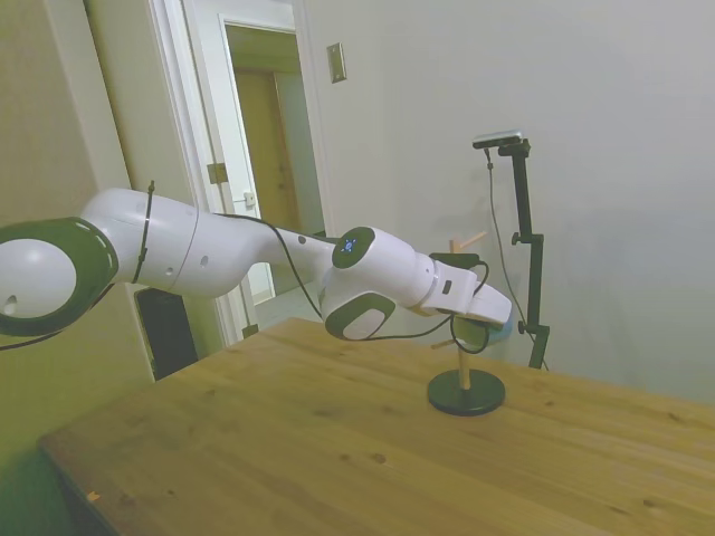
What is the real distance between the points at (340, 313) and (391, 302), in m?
0.073
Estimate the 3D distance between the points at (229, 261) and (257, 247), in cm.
4.4
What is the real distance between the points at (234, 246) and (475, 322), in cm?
48.4
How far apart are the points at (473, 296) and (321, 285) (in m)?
0.226
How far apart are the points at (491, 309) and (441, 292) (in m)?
0.074
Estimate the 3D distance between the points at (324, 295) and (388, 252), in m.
0.130
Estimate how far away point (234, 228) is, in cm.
47.4
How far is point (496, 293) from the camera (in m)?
0.628
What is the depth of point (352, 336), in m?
0.575
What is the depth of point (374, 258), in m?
0.570
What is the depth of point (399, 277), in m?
0.593
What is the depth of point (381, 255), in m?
0.574
